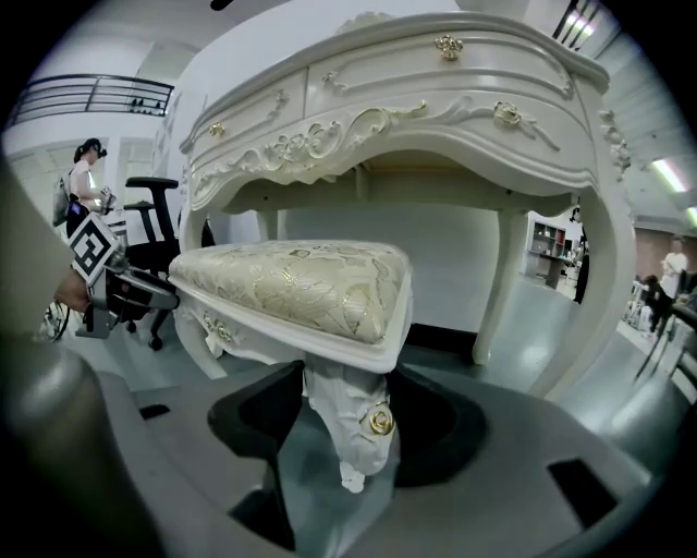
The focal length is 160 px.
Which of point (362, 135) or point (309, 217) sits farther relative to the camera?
point (309, 217)

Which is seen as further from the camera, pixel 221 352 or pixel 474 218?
pixel 221 352

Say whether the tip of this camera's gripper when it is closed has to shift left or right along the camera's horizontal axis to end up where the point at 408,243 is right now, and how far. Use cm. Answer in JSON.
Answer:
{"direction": "right", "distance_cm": 22.0}

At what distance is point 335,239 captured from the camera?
2.133 ft

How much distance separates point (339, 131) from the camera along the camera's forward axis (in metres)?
0.157

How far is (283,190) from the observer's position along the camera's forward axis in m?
0.565

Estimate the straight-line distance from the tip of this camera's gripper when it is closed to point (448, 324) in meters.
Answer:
0.624

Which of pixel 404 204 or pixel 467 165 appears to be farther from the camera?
pixel 404 204

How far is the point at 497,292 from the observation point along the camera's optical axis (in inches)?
16.24

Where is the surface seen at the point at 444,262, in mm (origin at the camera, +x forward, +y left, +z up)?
(520, -334, 77)

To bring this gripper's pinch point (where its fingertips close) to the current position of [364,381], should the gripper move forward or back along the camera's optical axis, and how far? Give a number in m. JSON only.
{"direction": "back", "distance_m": 0.025}

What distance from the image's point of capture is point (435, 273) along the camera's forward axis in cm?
54.4

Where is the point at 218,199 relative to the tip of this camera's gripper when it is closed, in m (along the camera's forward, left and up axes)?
(0.170, 0.270, 0.234)

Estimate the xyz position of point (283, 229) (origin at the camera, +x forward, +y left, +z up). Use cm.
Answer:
(73.5, 30.6, 26.2)

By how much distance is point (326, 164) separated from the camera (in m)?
0.182

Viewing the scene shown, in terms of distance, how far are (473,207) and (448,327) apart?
438 mm

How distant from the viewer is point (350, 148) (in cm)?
16.2

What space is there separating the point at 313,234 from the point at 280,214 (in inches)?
8.26

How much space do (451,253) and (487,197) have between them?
21.0 centimetres

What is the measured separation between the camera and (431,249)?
0.525 metres

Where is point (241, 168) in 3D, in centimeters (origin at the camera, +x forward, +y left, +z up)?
(22.4, 18.6, 20.3)

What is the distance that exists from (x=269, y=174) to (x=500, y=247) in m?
0.631

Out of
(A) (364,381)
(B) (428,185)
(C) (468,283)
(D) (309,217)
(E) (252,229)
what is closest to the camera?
(A) (364,381)

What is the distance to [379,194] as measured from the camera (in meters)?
0.450

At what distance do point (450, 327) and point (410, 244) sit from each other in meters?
0.359

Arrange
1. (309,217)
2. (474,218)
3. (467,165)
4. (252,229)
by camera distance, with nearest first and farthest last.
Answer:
1. (467,165)
2. (474,218)
3. (309,217)
4. (252,229)

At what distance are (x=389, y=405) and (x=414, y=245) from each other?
54.8cm
